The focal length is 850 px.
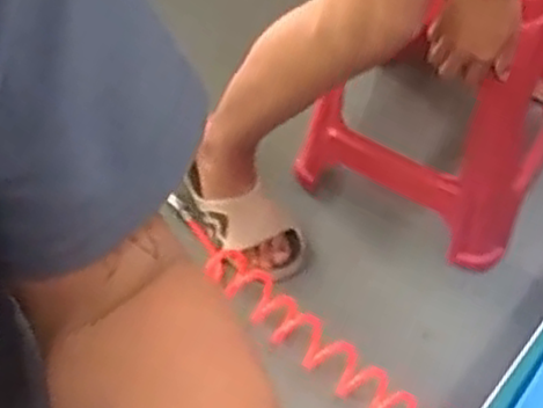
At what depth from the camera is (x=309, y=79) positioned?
99.9 centimetres

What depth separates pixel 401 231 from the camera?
1328 mm

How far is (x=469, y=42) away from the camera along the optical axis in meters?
0.922

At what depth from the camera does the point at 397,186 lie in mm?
1214

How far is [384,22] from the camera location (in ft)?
2.805

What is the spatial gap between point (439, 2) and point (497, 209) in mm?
331

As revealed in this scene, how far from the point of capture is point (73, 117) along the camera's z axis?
0.292 metres

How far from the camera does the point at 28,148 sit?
285mm

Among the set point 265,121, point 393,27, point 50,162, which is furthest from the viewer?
point 265,121

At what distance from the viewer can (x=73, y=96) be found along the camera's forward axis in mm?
291

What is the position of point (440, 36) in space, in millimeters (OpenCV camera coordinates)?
(193, -192, 948)

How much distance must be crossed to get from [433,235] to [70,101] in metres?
1.067

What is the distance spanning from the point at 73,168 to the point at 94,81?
3.0cm

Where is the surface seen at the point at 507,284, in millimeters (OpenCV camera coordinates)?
(360, 123, 1270)

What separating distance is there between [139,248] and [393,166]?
0.894 meters

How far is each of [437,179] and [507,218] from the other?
118 mm

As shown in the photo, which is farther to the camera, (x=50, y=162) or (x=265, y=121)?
(x=265, y=121)

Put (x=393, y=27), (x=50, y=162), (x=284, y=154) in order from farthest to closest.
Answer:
1. (x=284, y=154)
2. (x=393, y=27)
3. (x=50, y=162)

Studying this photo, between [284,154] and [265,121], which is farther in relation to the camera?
[284,154]

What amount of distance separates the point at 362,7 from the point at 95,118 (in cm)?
60.6

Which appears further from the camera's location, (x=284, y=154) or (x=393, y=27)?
(x=284, y=154)

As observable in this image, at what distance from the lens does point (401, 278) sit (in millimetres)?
1335

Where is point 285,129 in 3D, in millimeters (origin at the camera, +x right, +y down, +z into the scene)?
(23, -122, 1380)
